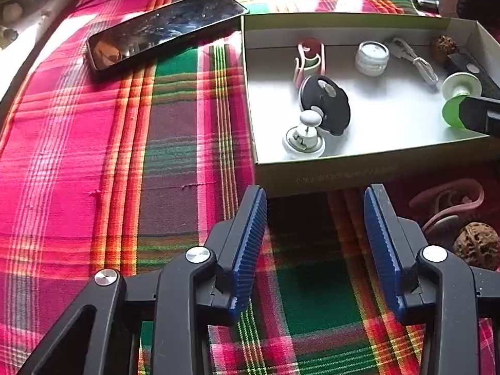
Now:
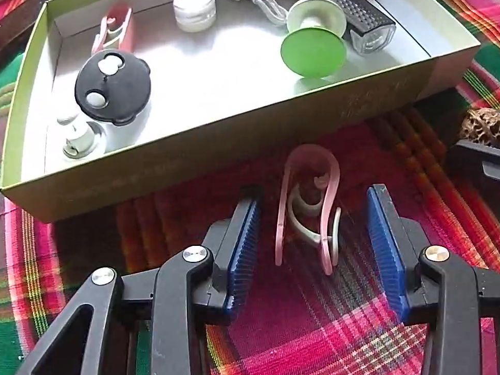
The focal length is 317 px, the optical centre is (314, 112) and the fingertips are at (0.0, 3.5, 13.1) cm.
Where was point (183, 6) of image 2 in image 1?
[367, 54]
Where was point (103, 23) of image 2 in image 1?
[300, 49]
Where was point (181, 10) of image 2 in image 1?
[366, 57]
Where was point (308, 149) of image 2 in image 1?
[468, 181]
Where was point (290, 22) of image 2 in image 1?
[445, 86]
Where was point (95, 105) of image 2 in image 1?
[318, 116]
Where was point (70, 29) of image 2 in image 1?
[253, 43]
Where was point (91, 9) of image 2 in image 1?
[278, 32]
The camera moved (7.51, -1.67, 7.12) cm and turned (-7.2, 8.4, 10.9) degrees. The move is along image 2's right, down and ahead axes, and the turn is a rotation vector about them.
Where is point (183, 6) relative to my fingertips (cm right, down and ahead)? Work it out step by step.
In image 1: (367, 54)
Lens distortion: too large to triangulate
Depth ~ 17.4 cm
Right of the camera ~ -7.9 cm
Down from the camera ~ -6.4 cm
From the fingertips = (right, down, depth) - fingertips = (-7.9, -6.4, 17.4) - (0.0, 3.5, 13.1) = (-7.9, -9.9, 4.3) cm
Between the fingers? no
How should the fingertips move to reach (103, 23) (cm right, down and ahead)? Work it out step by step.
In image 1: (300, 49)
Lens distortion: too large to triangulate
Depth ~ 16.1 cm
Right of the camera ~ -13.2 cm
Down from the camera ~ -5.6 cm
From the fingertips = (right, down, depth) - fingertips = (-13.2, -5.6, 16.1) - (0.0, 3.5, 13.1) = (-13.2, -9.1, 3.0) cm
Between the fingers? no
